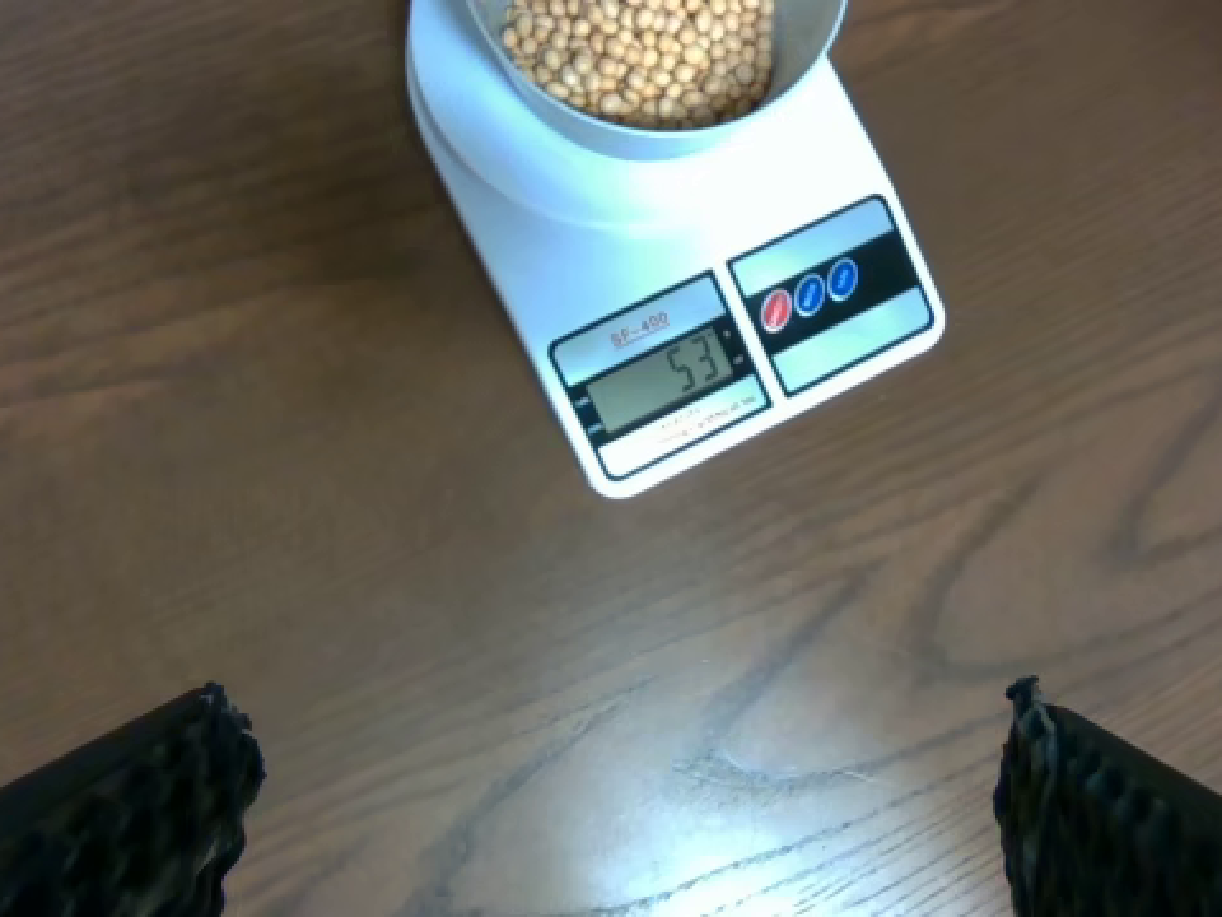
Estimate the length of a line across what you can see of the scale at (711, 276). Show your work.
Actual size: about 15.0 cm
Edge pixels: (487, 266), (845, 94)
Apparent size = sqrt((845 - 487)^2 + (266 - 94)^2) = 397 px
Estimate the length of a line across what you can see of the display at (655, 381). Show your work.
Actual size: about 5.1 cm
Edge pixels: (598, 409), (722, 350)
Apparent size = sqrt((722 - 598)^2 + (409 - 350)^2) = 137 px
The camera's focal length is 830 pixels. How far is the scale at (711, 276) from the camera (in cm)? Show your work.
Distance from the camera = focal length * actual size / apparent size = 830 * 15.0 / 397 = 31.4 cm
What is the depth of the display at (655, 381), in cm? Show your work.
Distance from the camera = focal length * actual size / apparent size = 830 * 5.1 / 137 = 30.9 cm
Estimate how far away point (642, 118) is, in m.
0.273
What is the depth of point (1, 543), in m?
0.290
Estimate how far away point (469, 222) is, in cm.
29.1
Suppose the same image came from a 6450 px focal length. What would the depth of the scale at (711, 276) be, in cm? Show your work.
Distance from the camera = focal length * actual size / apparent size = 6450 * 15.0 / 397 = 243.7 cm
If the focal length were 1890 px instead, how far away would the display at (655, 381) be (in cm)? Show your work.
Distance from the camera = focal length * actual size / apparent size = 1890 * 5.1 / 137 = 70.4 cm
